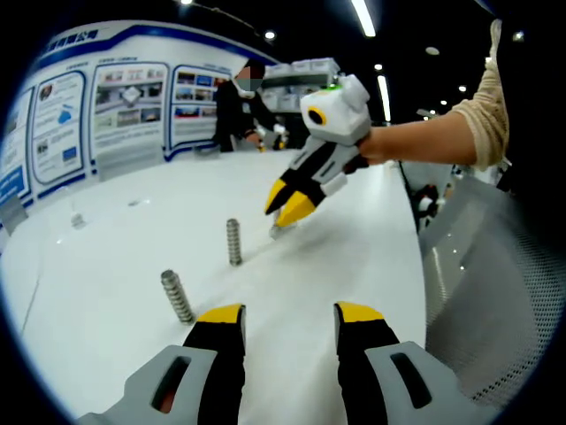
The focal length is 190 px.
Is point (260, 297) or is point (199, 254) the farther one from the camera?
point (199, 254)
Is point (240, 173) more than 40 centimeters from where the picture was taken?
yes
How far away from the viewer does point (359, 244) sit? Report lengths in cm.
27.2
